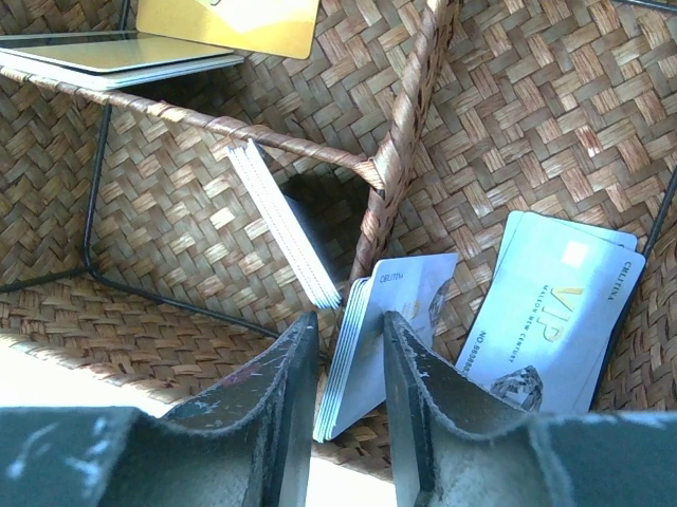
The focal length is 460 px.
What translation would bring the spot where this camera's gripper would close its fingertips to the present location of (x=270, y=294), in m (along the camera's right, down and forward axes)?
(-0.037, -0.001, 0.078)

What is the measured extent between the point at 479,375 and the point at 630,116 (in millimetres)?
128

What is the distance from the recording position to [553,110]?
18.8cm

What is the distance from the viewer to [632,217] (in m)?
0.19

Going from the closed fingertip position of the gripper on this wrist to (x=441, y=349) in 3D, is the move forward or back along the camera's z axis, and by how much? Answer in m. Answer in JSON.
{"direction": "forward", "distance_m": 0.062}

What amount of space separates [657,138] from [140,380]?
22.6cm

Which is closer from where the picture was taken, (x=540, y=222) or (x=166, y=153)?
(x=540, y=222)

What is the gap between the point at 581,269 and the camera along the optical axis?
190mm

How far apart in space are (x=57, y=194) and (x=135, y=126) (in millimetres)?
49

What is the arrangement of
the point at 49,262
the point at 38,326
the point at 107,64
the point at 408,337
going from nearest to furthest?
the point at 408,337 < the point at 107,64 < the point at 38,326 < the point at 49,262

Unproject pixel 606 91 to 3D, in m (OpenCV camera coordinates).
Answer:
(0.112, -0.068, 0.183)

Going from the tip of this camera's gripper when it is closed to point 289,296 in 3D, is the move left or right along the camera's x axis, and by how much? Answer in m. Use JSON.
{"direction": "left", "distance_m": 0.028}

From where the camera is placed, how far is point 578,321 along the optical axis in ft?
0.63

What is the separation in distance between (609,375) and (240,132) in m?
0.17

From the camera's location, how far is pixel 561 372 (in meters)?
0.20

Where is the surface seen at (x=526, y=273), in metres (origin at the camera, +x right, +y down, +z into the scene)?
(0.083, 0.009, 0.196)

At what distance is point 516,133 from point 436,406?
154mm

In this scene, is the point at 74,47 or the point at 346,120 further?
the point at 346,120

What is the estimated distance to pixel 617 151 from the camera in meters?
0.18

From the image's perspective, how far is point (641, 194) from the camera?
18.5cm

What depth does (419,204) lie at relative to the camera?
205mm

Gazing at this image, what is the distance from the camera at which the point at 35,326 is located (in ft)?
0.60

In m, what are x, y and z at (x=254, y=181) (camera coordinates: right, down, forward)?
(-0.023, -0.020, 0.131)

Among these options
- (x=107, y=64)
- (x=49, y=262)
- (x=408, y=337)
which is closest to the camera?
(x=408, y=337)

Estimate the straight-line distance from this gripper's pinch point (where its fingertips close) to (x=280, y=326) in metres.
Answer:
0.09

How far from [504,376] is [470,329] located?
26 millimetres

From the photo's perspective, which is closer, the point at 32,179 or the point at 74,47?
the point at 74,47
